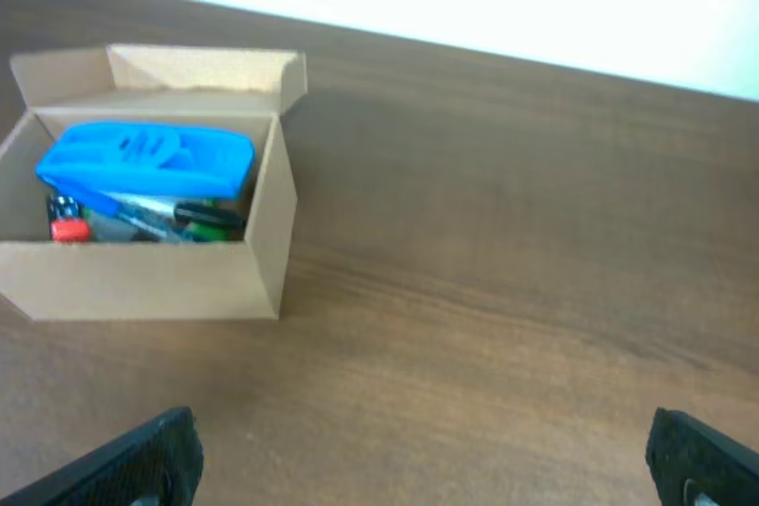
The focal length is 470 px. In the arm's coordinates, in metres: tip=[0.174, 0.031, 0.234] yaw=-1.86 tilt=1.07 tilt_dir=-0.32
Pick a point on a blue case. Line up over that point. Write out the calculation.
Blue case: pixel (111, 157)
Where the gripper would land: below the image
Error right in the image ≈ -0.224 m
Error up in the image ≈ 0.230 m
Image right, in the arm's axes = (cos(yaw), sin(yaw)) = (cos(-1.86), sin(-1.86)) = (-0.285, -0.958)
Image up, in the arm's axes = (-sin(yaw), cos(yaw)) = (0.958, -0.285)
Move = error right * image right + error up * image up = -0.224 * (-0.285, -0.958) + 0.230 * (0.958, -0.285) = (0.284, 0.149) m
New position = tip + move = (0.174, 0.031) + (0.284, 0.149) = (0.458, 0.180) m
Distance to move = sqrt(0.284^2 + 0.149^2) = 0.321 m
Lined up before the move (within 0.02 m)? 0.321 >= 0.02, so no
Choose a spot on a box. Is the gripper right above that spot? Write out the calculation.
Box: pixel (147, 292)
Where the gripper would land: below the image
Error right in the image ≈ -0.192 m
Error up in the image ≈ 0.151 m
Image right, in the arm's axes = (cos(yaw), sin(yaw)) = (cos(-1.86), sin(-1.86)) = (-0.285, -0.958)
Image up, in the arm's axes = (-sin(yaw), cos(yaw)) = (0.958, -0.285)
Move = error right * image right + error up * image up = -0.192 * (-0.285, -0.958) + 0.151 * (0.958, -0.285) = (0.199, 0.141) m
New position = tip + move = (0.174, 0.031) + (0.199, 0.141) = (0.373, 0.172) m
Distance to move = sqrt(0.199^2 + 0.141^2) = 0.244 m
Lined up (within 0.02 m)? 0.244 >= 0.02, so no
